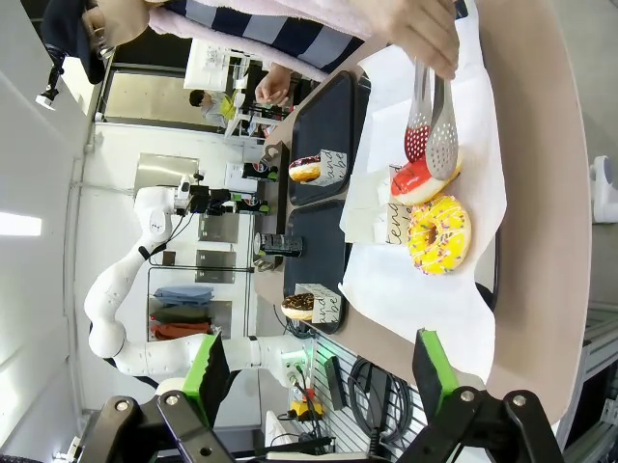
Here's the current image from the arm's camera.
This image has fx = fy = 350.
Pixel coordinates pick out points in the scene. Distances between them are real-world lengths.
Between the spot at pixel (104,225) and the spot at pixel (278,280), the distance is 3.58 m.
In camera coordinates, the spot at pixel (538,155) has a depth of 0.27 m.
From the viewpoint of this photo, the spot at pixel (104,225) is 3.70 m away.
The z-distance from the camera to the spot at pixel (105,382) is 3.69 m.
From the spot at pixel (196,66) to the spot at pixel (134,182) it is 2.14 m.
